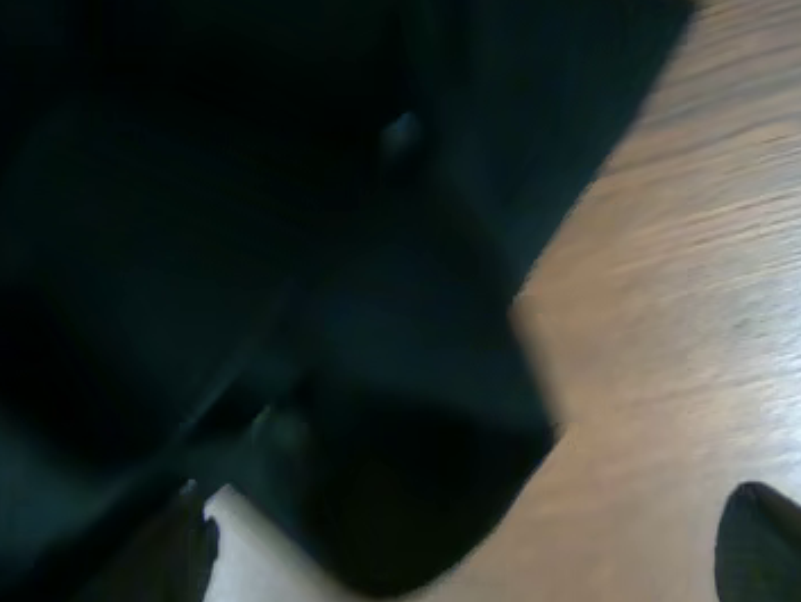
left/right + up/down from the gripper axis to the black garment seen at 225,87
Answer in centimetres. left 6.8; up 2.6
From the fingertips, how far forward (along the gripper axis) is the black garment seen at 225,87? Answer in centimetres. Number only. 13.6
